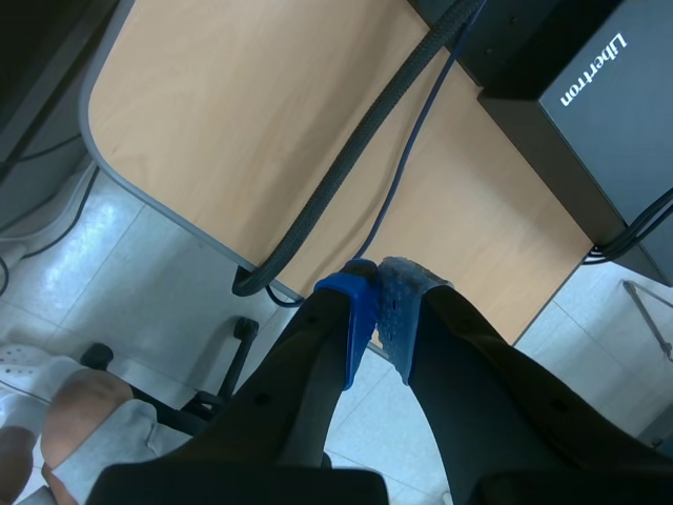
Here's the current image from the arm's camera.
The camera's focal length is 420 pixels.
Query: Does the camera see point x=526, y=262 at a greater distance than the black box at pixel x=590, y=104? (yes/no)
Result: Yes.
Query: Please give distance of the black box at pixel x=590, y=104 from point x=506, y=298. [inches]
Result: 8 in.
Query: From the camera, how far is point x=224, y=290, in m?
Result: 1.18 m.
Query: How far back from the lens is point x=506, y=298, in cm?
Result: 44 cm.
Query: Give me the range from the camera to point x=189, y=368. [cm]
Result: 125 cm.
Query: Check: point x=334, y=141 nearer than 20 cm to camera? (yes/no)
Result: No.
